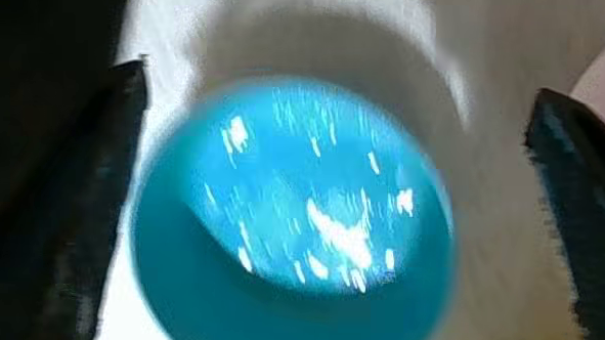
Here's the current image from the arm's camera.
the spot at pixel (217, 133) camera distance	25.7 centimetres.
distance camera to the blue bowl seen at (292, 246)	27.5 centimetres.
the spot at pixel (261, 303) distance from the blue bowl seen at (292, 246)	2.6 centimetres.
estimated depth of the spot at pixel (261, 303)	26.9 centimetres.
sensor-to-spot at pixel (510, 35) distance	25.5 centimetres.
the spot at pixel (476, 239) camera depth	27.3 centimetres.
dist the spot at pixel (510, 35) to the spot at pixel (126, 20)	15.3 centimetres.
